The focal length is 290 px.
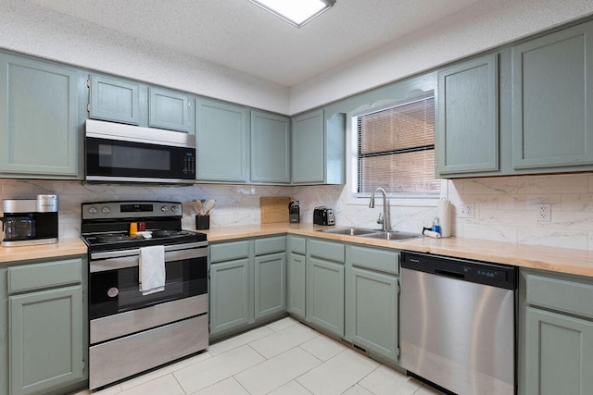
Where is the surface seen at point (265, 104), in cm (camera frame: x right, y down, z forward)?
(-35, -105, 327)

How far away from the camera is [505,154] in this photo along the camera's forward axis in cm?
185

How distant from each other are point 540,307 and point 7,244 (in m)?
3.13

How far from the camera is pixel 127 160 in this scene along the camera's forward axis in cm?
229

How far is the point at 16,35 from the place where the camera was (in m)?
1.92

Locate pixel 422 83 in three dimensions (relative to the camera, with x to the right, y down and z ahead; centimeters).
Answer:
(98, -89, 229)

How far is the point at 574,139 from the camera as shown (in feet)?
5.24

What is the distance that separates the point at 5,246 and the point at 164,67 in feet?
5.75

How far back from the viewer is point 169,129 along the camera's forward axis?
8.44 feet

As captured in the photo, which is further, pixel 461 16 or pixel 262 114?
pixel 262 114

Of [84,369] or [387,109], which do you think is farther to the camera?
[387,109]

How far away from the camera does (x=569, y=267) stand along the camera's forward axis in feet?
4.50

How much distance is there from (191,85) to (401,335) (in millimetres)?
2718

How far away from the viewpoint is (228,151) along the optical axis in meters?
2.96

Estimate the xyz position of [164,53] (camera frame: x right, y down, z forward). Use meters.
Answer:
(-1.16, -1.26, 2.56)

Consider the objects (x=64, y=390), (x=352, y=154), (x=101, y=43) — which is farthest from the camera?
(x=352, y=154)

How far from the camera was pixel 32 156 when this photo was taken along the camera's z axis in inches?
78.0

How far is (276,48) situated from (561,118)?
2137 mm

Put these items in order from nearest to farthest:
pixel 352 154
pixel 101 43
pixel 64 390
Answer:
pixel 64 390
pixel 101 43
pixel 352 154

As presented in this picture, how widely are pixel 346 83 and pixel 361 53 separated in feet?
0.96

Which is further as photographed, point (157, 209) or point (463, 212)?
point (157, 209)

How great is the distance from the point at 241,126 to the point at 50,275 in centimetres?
200

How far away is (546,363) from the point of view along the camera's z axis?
146 cm
